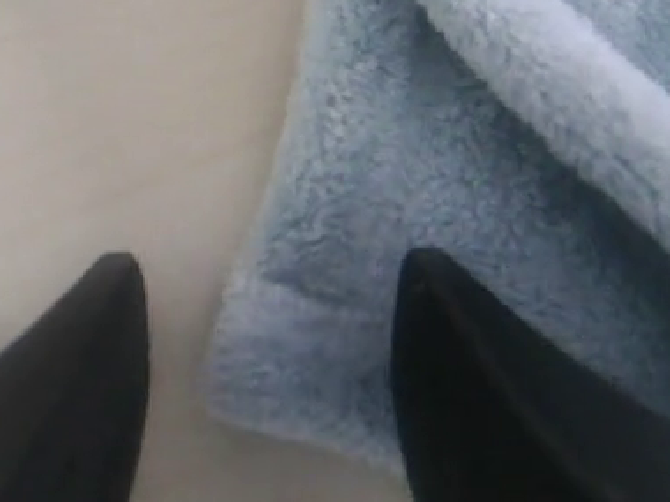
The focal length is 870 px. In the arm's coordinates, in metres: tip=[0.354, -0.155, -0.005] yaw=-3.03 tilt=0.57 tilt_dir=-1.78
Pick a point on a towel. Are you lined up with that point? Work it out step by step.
Towel: pixel (565, 85)
Spot straight below the gripper: (275, 353)
Gap right in the picture ≈ 0.038 m
Gap up in the picture ≈ 0.038 m
Picture right, in the arm's axes = (cos(yaw), sin(yaw)) = (cos(-3.03), sin(-3.03)) = (-0.994, -0.111)
Picture up, in the arm's axes = (-sin(yaw), cos(yaw)) = (0.111, -0.994)
Move = gap right · picture right + gap up · picture up = 0.038 · (-0.994, -0.111) + 0.038 · (0.111, -0.994) = (-0.034, -0.042) m
Goal = tip + move = (0.354, -0.155) + (-0.034, -0.042) = (0.320, -0.197) m
Distance to move = √((-0.034)² + (-0.042)²) = 0.054 m
Lined up (within 0.02 m)? 0.054 ≥ 0.02, so no
